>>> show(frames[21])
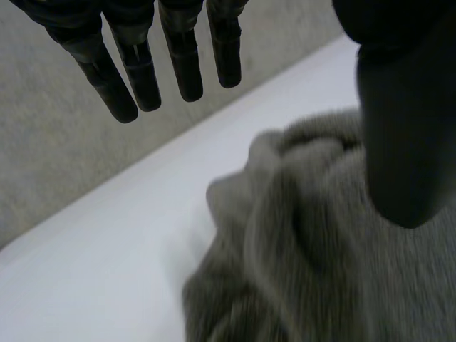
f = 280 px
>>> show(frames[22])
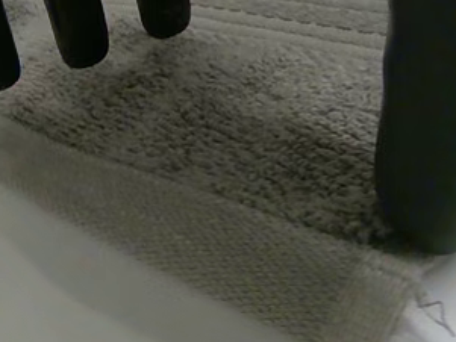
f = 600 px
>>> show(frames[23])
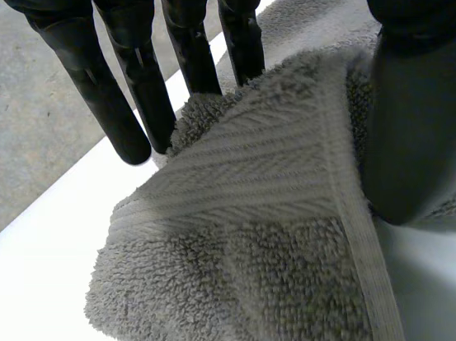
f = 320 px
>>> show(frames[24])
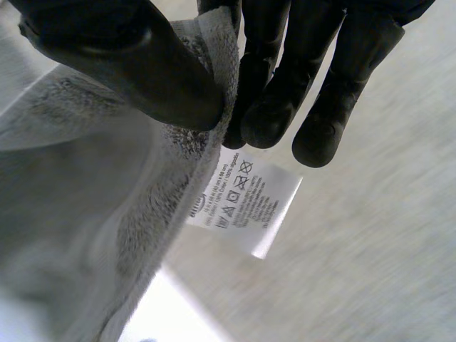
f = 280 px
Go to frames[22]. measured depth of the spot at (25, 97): 18 cm
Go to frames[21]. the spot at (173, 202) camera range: 41 cm
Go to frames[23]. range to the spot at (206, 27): 73 cm
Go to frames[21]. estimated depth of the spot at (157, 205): 42 cm
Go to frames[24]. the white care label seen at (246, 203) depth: 62 cm
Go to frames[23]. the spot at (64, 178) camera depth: 60 cm
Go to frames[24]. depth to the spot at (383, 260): 56 cm
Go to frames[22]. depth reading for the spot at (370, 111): 13 cm
